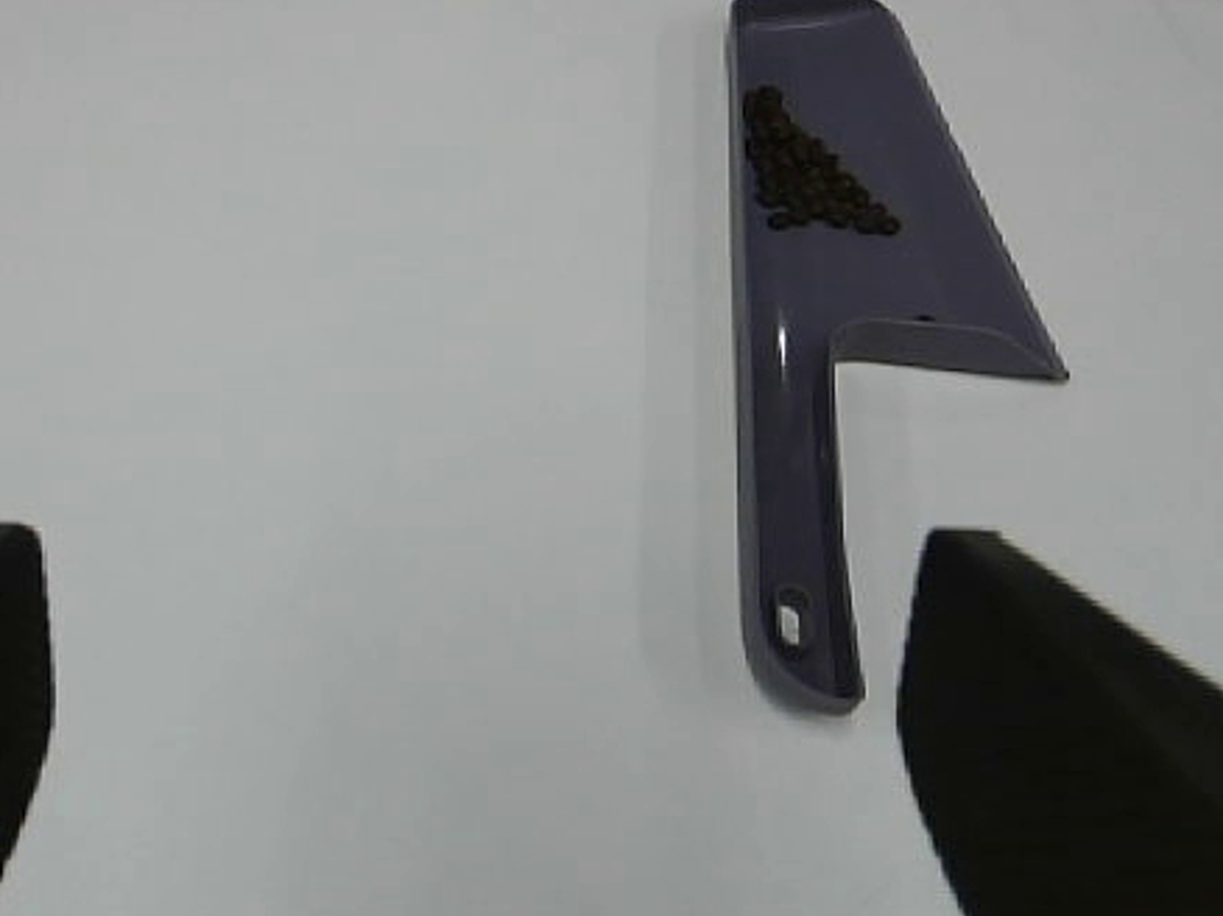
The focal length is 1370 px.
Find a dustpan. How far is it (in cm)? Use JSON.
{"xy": [805, 462], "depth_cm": 42.8}
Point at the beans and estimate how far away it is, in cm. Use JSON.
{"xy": [805, 171], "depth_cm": 51.5}
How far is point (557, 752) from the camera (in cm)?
37.7
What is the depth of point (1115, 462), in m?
0.448
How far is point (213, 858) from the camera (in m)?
0.354
